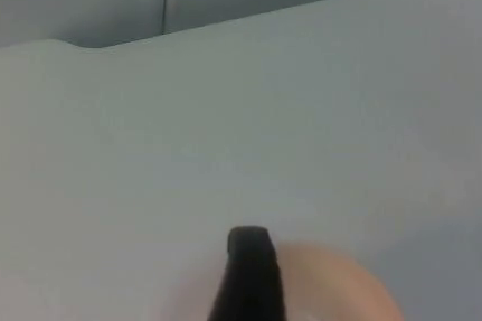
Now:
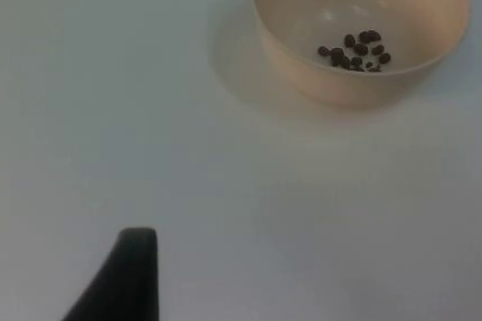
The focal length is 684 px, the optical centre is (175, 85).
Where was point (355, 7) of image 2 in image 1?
[304, 306]
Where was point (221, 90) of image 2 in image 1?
out of view
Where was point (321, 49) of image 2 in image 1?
out of view
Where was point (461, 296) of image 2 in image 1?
out of view
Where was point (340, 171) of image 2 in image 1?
out of view
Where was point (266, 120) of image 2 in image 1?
out of view
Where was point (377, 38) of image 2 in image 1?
out of view
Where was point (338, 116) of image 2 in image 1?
out of view
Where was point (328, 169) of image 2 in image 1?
out of view
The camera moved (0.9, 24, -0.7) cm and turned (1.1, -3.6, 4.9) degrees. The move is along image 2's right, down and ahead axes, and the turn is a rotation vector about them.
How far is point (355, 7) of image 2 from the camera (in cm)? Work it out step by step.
In image 1: (304, 306)
Lens distortion: small
With the camera's turn undone = (304, 306) rotated by (-1.1, 3.6, -4.9) degrees = (370, 310)
Disparity in y = 310 − 7 = 303 px
Pixels from centre = 310 − 85 = 225 px
Depth = (focal length × move down − pixels from centre × move ahead) ÷ disparity = (684 × 24 − 225 × (-0.7)) ÷ 303 = (16416 − (-157.5)) ÷ 303 = 16573.5 ÷ 303 = 54.7 cm
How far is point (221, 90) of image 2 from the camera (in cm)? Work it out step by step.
In image 1: out of view, so can't triangulate
Depth by eye ≈ 50.8 cm
